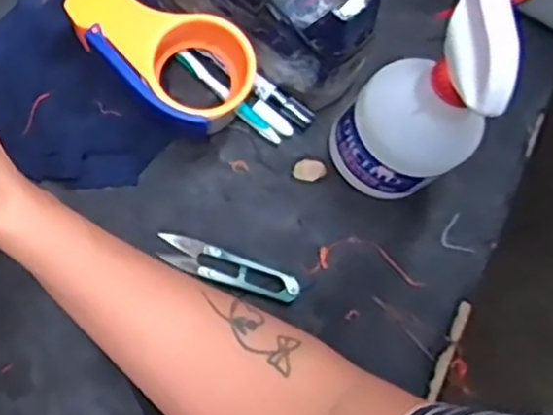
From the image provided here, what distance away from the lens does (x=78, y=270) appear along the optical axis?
35.3cm

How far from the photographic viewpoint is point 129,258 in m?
0.36

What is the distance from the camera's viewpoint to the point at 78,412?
0.47 meters

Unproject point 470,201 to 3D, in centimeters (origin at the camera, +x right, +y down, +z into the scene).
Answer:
(14.3, -0.9, 57.4)

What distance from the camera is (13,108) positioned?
493 mm

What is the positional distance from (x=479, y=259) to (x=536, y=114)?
0.14m

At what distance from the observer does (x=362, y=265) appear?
534 mm

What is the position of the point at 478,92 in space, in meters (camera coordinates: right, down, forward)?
(0.106, -0.064, 0.395)

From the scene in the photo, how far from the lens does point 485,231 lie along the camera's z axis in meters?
0.57

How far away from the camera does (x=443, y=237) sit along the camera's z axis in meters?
0.56

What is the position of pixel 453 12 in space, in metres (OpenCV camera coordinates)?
(0.101, -0.115, 0.415)

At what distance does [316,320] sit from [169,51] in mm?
228

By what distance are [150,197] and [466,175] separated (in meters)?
0.25

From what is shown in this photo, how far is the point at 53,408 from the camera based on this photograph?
468 millimetres

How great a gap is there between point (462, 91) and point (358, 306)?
0.19 m

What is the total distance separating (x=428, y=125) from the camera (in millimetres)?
452

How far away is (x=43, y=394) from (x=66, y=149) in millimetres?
174
